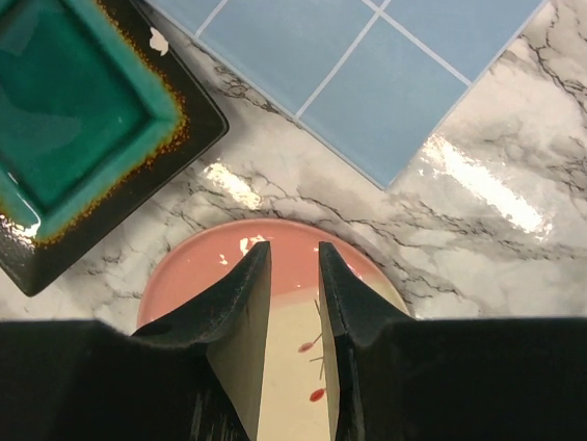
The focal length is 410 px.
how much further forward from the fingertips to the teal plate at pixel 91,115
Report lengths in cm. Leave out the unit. 14.4
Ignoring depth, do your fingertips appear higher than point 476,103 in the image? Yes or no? No
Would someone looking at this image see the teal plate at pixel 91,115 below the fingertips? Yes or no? No
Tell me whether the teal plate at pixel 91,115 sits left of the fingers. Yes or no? Yes
